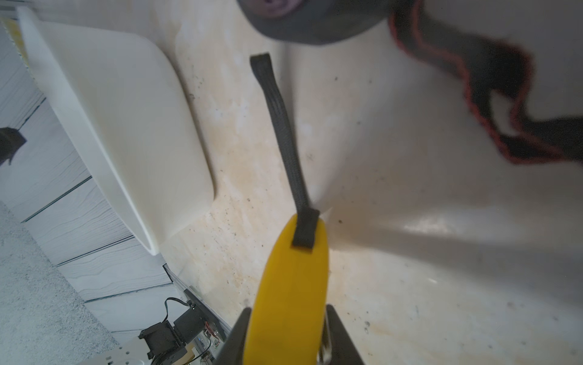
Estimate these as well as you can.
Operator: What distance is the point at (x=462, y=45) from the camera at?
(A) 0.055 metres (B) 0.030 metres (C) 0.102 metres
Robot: A
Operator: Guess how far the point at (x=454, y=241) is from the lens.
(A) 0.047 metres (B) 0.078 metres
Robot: B
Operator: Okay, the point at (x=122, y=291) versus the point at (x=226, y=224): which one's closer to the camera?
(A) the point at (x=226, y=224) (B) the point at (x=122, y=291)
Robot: A
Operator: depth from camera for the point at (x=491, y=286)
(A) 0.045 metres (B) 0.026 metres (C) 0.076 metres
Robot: C
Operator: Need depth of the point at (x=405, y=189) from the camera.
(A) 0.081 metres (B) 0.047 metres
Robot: A
